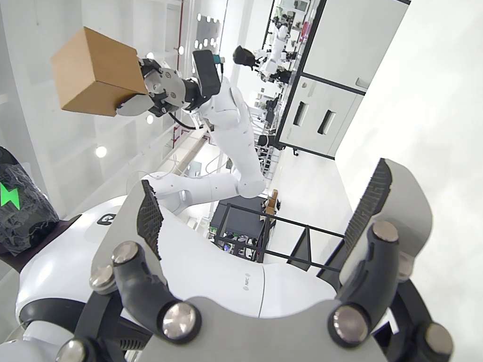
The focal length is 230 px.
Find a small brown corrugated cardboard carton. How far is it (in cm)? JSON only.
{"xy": [96, 70], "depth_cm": 26.6}
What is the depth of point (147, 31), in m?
5.035
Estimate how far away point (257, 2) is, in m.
5.645
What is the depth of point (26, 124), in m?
3.359
